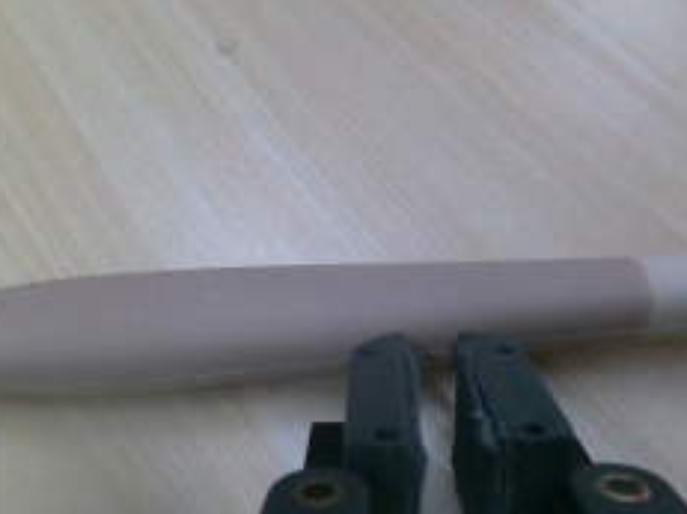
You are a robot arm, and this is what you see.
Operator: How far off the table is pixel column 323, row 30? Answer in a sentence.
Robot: It's 0 mm up.
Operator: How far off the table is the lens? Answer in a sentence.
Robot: The camera is at 114 mm.
